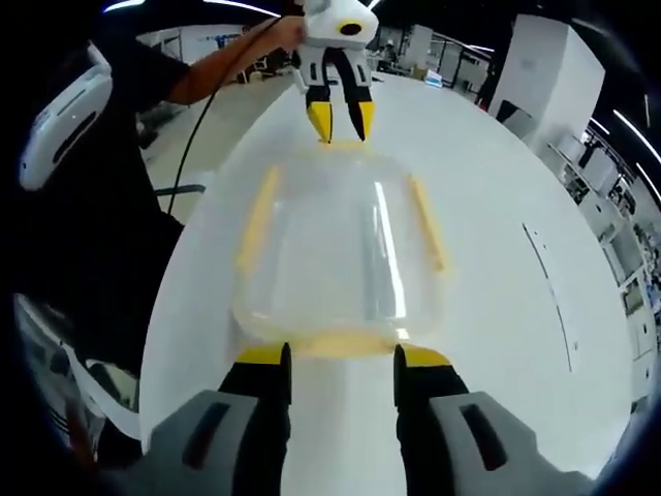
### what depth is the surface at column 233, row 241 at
Somewhere near 0.238 m.

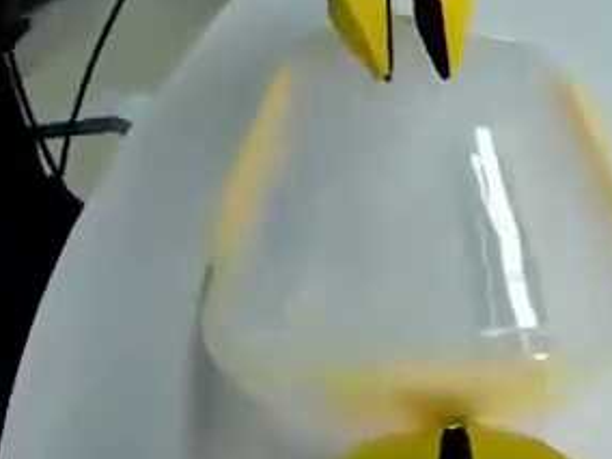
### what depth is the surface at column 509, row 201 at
Somewhere near 0.249 m.

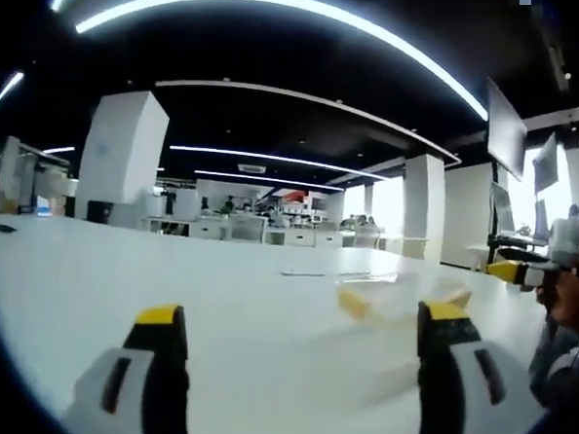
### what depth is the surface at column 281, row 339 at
Somewhere near 0.239 m.

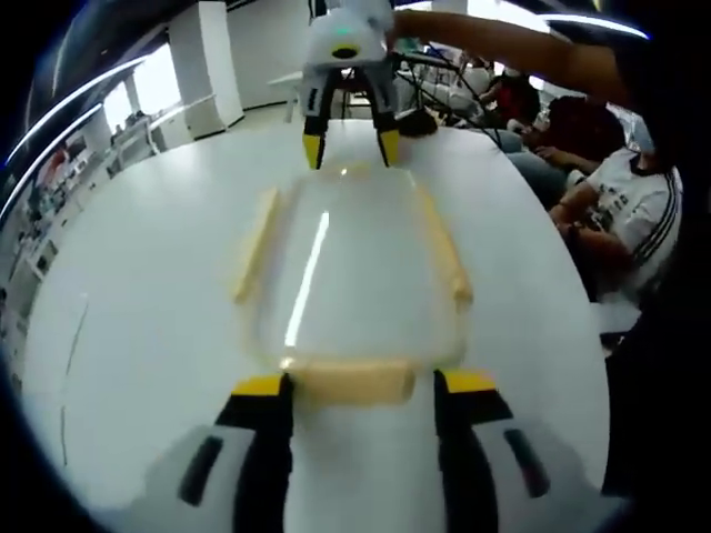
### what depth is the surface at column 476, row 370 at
Somewhere near 0.119 m.

